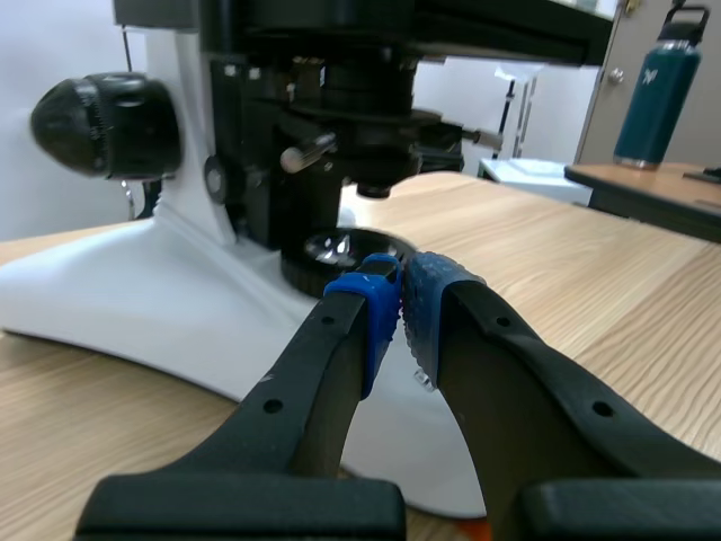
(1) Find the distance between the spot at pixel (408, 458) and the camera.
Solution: About 0.16 meters.
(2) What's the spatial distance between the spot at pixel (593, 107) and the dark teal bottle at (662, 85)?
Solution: Roughly 1.48 meters.
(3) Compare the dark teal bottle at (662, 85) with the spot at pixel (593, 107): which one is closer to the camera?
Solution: I'd say the dark teal bottle at (662, 85).
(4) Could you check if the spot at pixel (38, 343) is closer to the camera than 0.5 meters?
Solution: yes
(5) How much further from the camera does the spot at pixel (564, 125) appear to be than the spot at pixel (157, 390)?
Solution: By about 2.26 meters.
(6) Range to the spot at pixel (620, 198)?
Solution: The spot at pixel (620, 198) sits about 0.95 meters away.
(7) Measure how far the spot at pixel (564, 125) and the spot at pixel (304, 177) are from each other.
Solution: Estimated: 2.69 meters.
